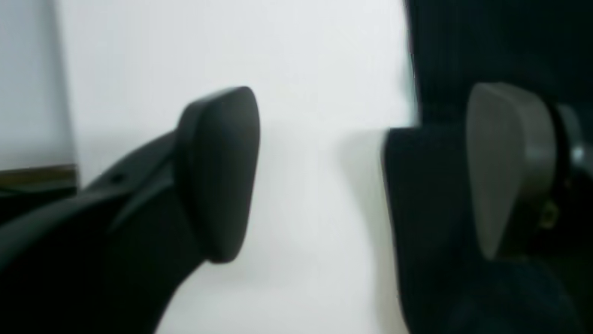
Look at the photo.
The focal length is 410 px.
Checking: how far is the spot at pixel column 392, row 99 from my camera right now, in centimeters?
22.8

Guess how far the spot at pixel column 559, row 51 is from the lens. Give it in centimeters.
17.3

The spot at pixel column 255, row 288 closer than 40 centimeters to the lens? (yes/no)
yes

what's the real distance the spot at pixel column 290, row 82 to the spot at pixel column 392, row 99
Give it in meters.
0.070

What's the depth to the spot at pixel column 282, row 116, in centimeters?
26.9

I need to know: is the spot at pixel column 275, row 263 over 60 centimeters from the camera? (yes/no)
no

